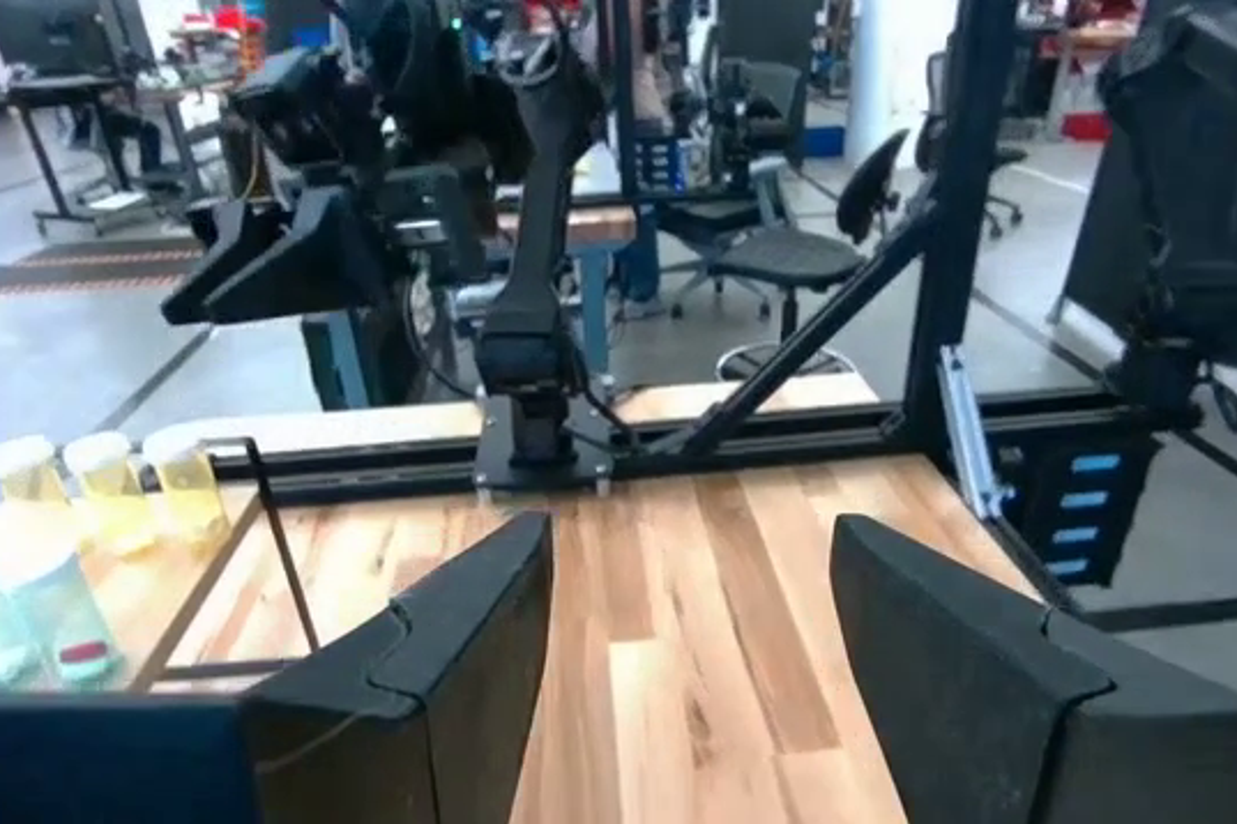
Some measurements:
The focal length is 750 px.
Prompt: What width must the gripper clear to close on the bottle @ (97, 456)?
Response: 30 mm

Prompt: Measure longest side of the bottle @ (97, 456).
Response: 66 mm

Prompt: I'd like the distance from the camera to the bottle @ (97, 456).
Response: 360 mm

